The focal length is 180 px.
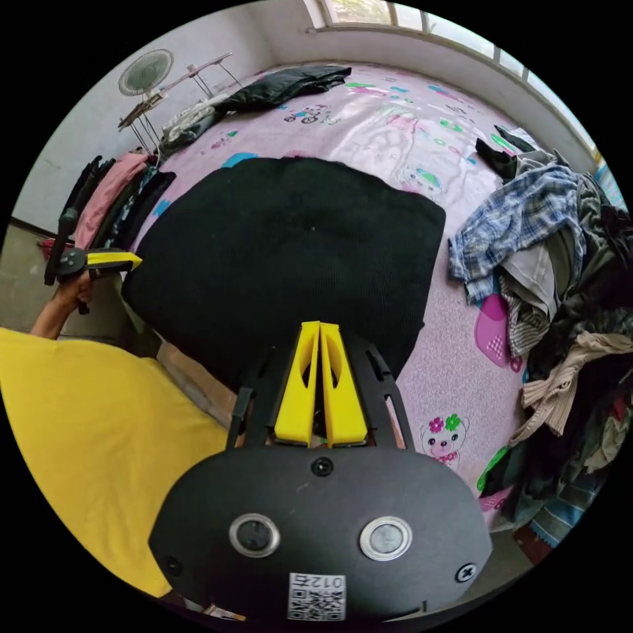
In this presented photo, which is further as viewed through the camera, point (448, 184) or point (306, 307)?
point (448, 184)

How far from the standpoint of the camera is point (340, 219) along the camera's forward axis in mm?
263

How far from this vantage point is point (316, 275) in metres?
0.239

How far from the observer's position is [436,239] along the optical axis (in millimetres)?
262

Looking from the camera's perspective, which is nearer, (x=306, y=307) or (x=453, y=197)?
(x=306, y=307)

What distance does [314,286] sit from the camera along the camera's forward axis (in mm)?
236

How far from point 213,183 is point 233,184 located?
74 mm

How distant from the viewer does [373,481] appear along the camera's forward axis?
0.040 metres

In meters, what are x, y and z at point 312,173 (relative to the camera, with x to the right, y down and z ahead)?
(-0.010, -0.278, 0.281)

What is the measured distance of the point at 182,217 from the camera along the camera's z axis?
0.298m

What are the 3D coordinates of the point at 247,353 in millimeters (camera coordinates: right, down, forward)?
(-91, 41, 229)

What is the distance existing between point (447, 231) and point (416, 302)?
248mm

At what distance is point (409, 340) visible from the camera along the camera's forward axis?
22.8 cm

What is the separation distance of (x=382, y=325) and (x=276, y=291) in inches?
5.65

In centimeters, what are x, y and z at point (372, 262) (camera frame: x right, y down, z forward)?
(7.6, -8.4, 24.3)

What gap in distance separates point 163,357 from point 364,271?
529mm

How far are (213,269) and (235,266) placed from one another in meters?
0.041

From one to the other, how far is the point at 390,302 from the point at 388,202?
0.662 feet

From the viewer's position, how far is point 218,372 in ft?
0.796

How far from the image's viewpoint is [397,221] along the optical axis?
10.52 inches
